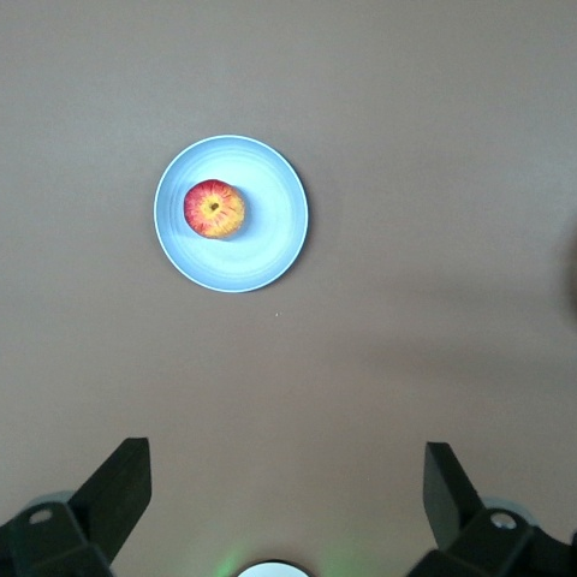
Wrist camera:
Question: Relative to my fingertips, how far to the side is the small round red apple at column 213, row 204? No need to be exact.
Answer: 5 inches left

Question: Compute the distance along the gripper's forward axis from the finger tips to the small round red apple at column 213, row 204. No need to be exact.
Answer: about 16 inches

